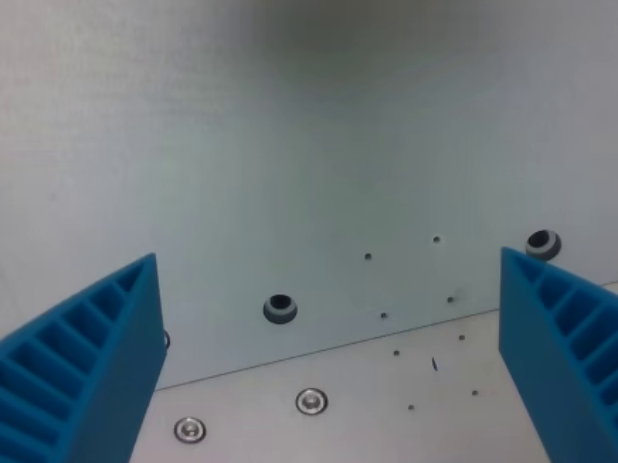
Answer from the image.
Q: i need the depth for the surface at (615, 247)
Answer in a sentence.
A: Measured from the camera, the surface at (615, 247) is 0.367m away.
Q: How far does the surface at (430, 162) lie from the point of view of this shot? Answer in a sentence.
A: The estimated depth of the surface at (430, 162) from the camera is 0.351m.
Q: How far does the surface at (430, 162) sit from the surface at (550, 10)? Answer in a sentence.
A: The surface at (430, 162) lies at a distance from the surface at (550, 10) of about 0.074m.
